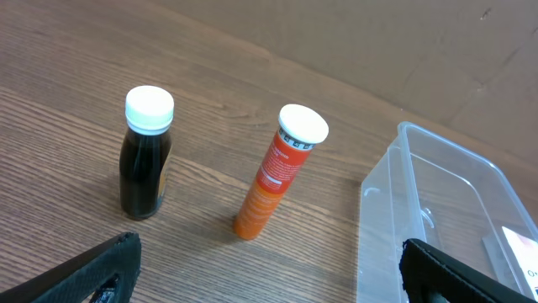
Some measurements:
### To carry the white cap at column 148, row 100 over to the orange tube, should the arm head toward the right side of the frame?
yes

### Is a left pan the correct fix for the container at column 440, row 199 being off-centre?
no

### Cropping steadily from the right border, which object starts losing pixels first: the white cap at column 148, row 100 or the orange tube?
the orange tube

